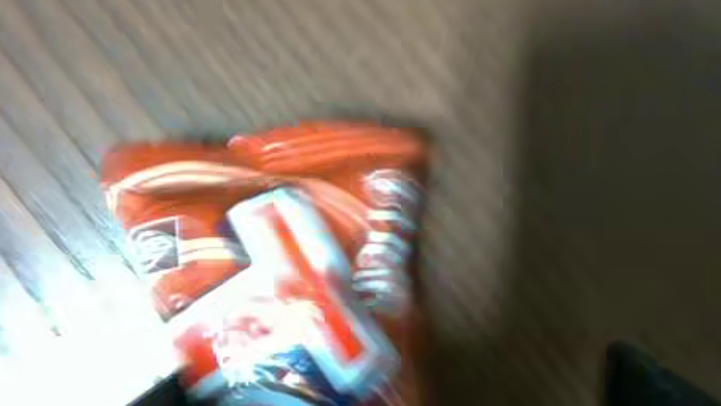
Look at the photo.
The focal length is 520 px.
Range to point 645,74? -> Roughly 10.7 centimeters from the viewpoint.
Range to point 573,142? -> Roughly 10.6 centimeters from the viewpoint.
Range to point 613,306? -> Roughly 10.4 centimeters from the viewpoint.
